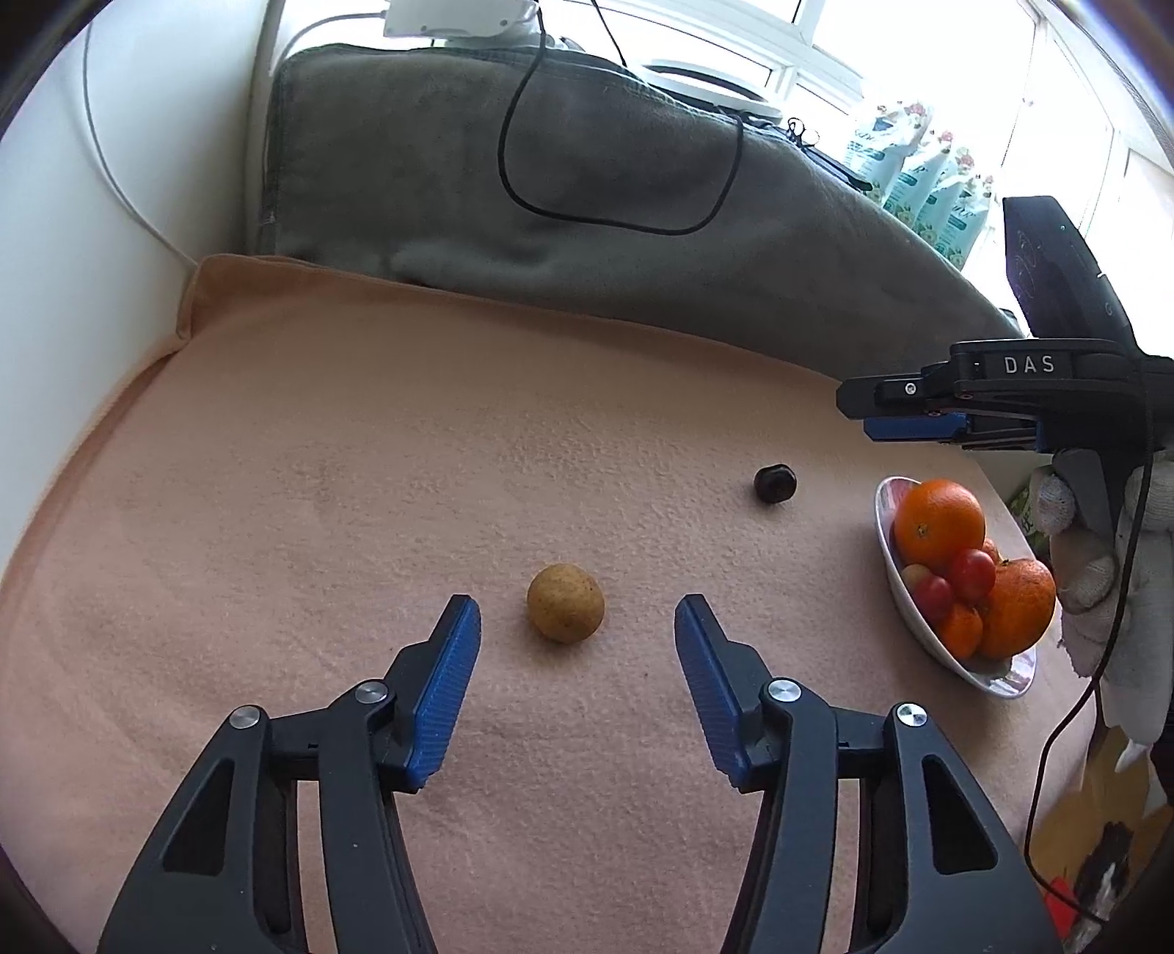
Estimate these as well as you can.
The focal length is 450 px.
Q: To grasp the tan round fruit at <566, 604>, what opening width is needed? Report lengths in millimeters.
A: ~29 millimeters
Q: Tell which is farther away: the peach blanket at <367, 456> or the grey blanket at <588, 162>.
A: The grey blanket
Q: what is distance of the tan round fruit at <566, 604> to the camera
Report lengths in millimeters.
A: ~151 millimeters
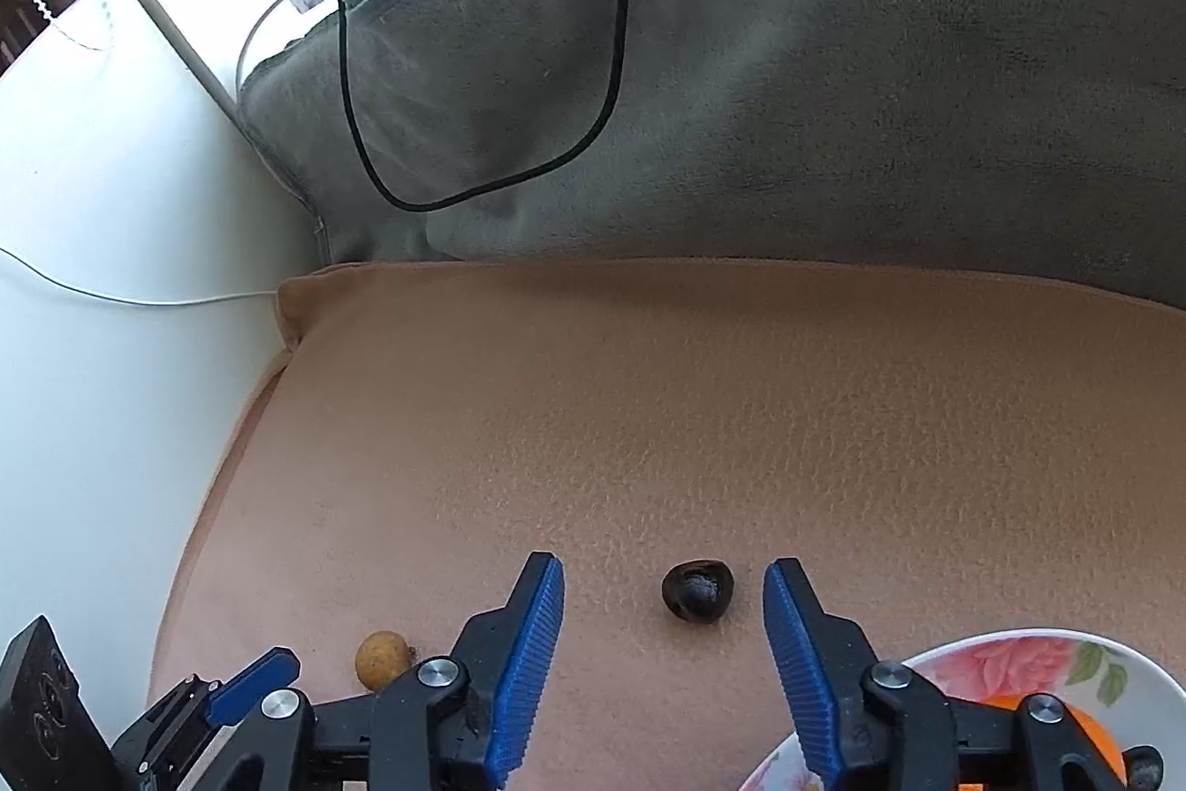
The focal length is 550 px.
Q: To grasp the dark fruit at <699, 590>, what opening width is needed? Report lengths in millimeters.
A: ~25 millimeters
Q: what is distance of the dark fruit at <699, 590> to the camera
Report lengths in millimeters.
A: ~179 millimeters
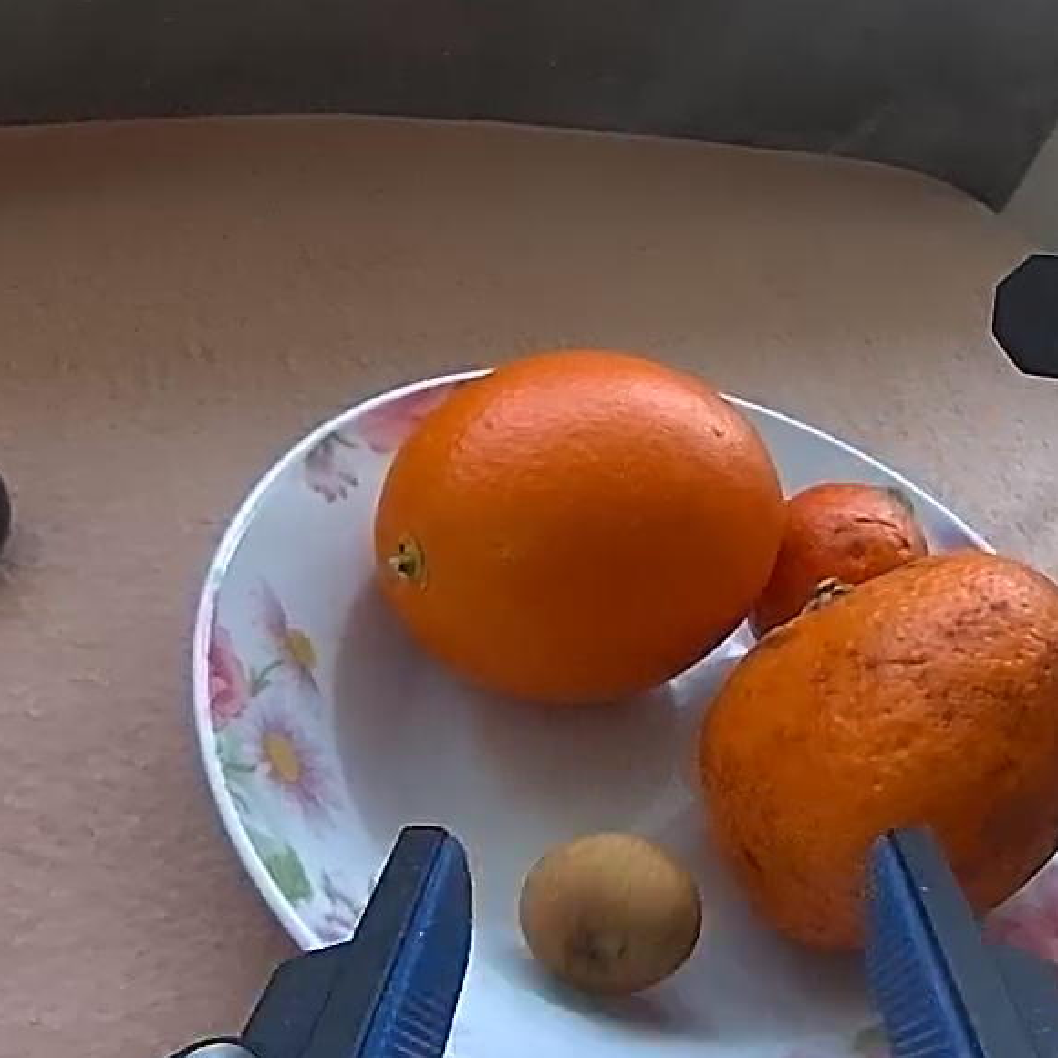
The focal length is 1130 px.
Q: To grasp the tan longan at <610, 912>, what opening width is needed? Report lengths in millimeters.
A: ~28 millimeters
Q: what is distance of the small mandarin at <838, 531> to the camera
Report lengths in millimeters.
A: ~219 millimeters
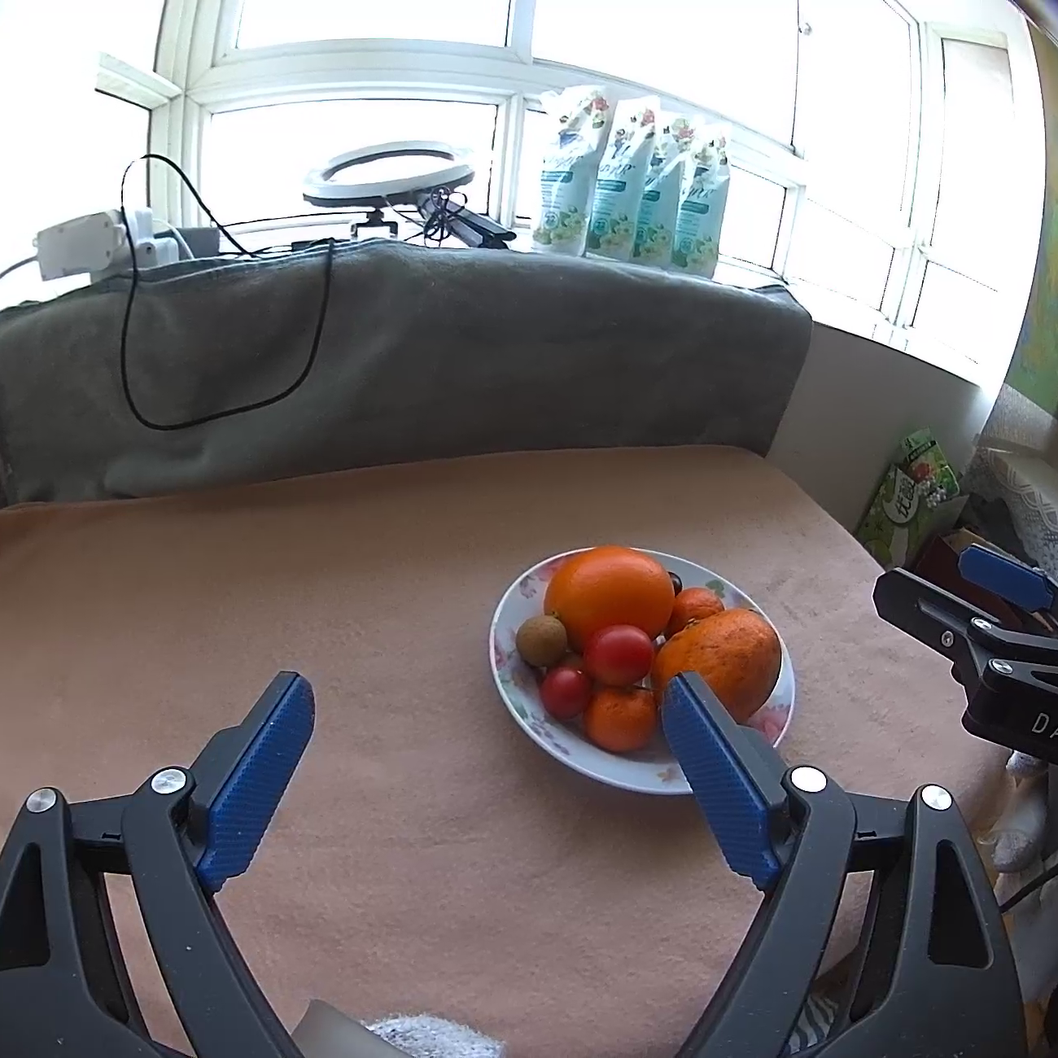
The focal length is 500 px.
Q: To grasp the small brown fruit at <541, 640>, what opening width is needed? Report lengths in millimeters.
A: ~26 millimeters
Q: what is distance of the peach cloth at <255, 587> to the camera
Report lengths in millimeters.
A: ~316 millimeters
